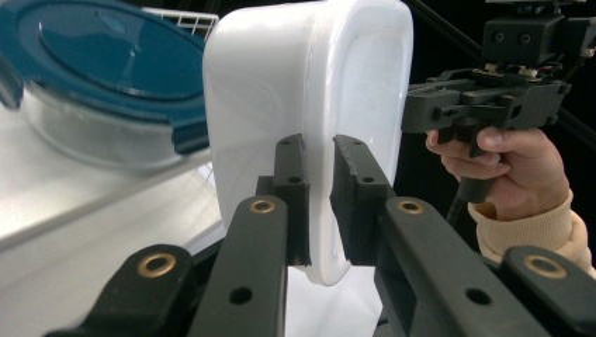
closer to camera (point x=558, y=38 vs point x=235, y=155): point x=235, y=155
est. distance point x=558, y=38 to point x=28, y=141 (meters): 0.37
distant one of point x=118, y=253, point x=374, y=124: point x=118, y=253
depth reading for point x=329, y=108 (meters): 0.11
